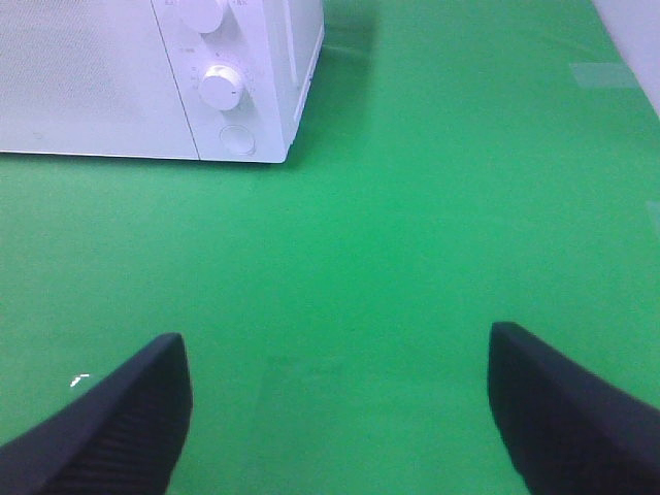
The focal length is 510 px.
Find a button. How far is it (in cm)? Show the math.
Pixel: (238, 139)
Endpoints: (221, 140), (254, 140)
Size in the image = 254 - 221 = 33 px
True size ≈ 3.4 cm
Depth = focal length · true size / size in the image = 510 · 3.4 / 33 = 52.5 cm
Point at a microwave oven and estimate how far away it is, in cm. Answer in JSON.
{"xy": [104, 84], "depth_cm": 48.8}
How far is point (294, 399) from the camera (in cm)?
37.9
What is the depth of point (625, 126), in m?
0.602
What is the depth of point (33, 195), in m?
0.524
